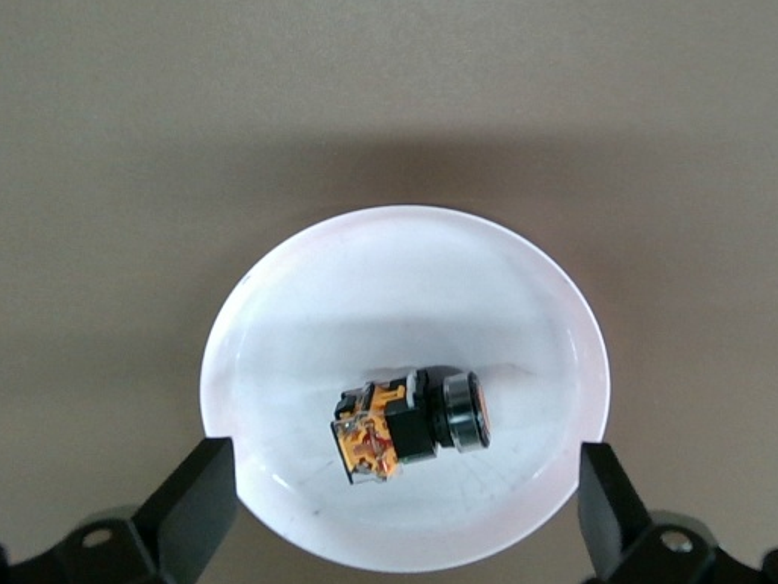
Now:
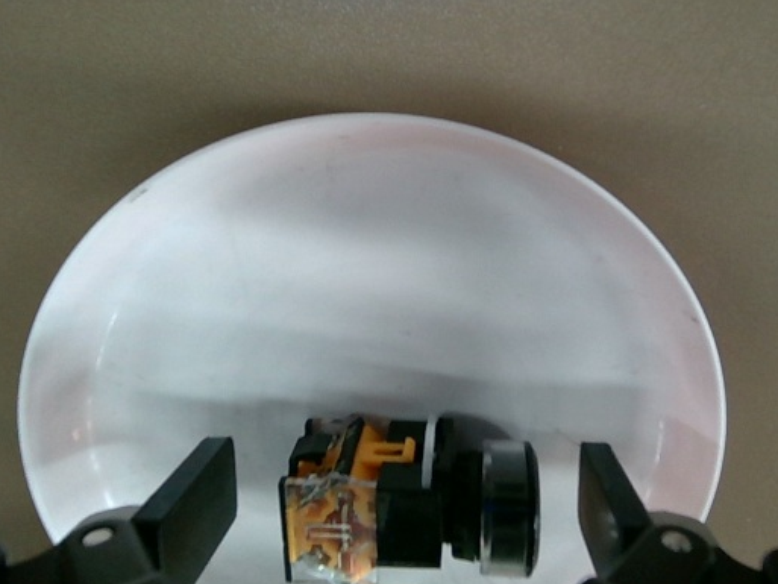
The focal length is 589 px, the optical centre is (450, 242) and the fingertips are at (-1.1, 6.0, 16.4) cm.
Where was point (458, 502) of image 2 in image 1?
[433, 413]
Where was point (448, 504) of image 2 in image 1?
[426, 414]
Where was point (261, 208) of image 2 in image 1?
[309, 272]
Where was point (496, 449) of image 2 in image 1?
[451, 381]
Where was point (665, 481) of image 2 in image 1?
[584, 379]
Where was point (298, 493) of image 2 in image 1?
[342, 429]
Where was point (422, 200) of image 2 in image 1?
[399, 248]
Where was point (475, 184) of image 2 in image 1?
[428, 233]
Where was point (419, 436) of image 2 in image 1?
[405, 383]
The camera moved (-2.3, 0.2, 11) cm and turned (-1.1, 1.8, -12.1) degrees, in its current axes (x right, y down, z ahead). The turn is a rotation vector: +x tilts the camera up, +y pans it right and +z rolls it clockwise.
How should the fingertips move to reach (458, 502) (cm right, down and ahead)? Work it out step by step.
Same point in image 1: (433, 413)
Lens distortion: small
Without the rotation = (433, 413) rotated by (1.1, -1.8, 12.1) degrees = (381, 392)
Disparity in y = 392 - 502 = -110 px
Pixels from centre = 392 - 242 = 150 px
Depth = (focal length * move down - pixels from centre * move ahead) / disparity = (589 * 0.2 - 150 * 11) / (-110) = (117.8 - 1650) / (-110) = -1532.2 / (-110) = 13.9 cm
Right of the camera = (x - centre x) * depth / focal length = (458 - 450) * 13.9 / 589 = 0.2 cm
Down from the camera = (y - centre y) * depth / focal length = (502 - 242) * 13.9 / 589 = 6.1 cm
Offset = (right, down, depth) - fingertips = (0.2, 6.1, 13.9) - (-1.1, 6.0, 16.4) = (1.3, 0.1, -2.5) cm
Would closing now pinch that exact spot? yes
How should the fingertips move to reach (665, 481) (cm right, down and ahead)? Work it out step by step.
Same point in image 1: (584, 379)
Lens distortion: small
Without the rotation = (584, 379) rotated by (1.1, -1.8, 12.1) degrees = (534, 389)
Disparity in x = 534 - 665 = -131 px
Pixels from centre = 534 - 450 = 84 px
Depth = (focal length * move right - pixels from centre * move ahead) / disparity = (589 * (-2.3) - 84 * 11) / (-131) = (-1354.7 - 924) / (-131) = -2278.7 / (-131) = 17.4 cm
Right of the camera = (x - centre x) * depth / focal length = (665 - 450) * 17.4 / 589 = 6.4 cm
Down from the camera = (y - centre y) * depth / focal length = (481 - 242) * 17.4 / 589 = 7.1 cm
Offset = (right, down, depth) - fingertips = (6.4, 7.1, 17.4) - (-1.1, 6.0, 16.4) = (7.5, 1.1, 1.0) cm
Would closing now pinch that exact spot? no
